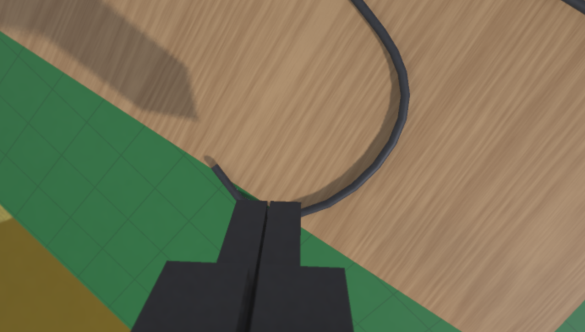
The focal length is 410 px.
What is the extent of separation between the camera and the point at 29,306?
1.792 ft

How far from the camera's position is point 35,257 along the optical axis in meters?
0.605

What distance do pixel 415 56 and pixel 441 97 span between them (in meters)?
0.020

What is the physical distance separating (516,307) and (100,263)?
0.670 ft

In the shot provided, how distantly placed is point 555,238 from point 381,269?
0.243 ft

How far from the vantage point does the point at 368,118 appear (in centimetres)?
17.9

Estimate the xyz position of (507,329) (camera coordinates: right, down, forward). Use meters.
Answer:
(0.097, 0.073, 0.187)

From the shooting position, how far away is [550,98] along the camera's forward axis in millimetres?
165

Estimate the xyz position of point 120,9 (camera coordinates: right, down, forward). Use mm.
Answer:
(-79, -71, 187)

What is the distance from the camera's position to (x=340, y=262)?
0.195 meters

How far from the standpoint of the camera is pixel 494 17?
16.3 centimetres

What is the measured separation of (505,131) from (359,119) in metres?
0.060

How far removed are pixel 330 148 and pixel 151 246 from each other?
0.343 ft

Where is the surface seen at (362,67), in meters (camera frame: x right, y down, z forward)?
(0.030, -0.042, 0.175)

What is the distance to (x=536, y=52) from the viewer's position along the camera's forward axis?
163 mm

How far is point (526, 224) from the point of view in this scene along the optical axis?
0.580 feet

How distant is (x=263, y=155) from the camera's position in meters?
0.190
